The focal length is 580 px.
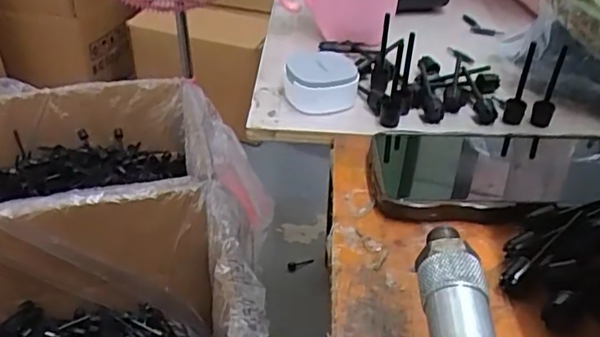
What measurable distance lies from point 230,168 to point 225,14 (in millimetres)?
553

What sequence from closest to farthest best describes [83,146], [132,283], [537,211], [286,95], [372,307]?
[372,307]
[537,211]
[286,95]
[132,283]
[83,146]

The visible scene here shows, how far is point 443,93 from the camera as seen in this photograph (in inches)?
17.65

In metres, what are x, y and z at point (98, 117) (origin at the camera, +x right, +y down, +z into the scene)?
(-0.369, -0.094, 1.055)

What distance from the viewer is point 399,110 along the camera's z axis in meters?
0.424

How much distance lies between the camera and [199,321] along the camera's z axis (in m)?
0.876

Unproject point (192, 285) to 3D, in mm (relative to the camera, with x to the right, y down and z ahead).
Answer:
(-159, 172, 852)

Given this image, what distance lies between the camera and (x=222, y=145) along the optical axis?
107.7 cm

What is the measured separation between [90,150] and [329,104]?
69.6 cm

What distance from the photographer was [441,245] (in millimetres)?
215

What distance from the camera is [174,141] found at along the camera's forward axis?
1070 mm

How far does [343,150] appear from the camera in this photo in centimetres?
39.4

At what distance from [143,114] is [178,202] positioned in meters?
0.340

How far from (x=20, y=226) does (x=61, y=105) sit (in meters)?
0.364

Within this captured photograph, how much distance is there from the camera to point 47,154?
1.022 metres

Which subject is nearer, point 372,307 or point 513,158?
point 372,307

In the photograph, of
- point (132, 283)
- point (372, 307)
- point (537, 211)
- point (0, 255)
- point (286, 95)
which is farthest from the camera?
point (132, 283)

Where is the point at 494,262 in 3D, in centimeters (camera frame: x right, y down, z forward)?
(10.6, 5.1, 31.2)

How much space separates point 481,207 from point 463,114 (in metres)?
0.135

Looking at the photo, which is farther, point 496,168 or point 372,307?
point 496,168

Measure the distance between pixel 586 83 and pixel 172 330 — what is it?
2.245ft

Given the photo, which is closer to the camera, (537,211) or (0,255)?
(537,211)

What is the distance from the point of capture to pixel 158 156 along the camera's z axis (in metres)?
1.075
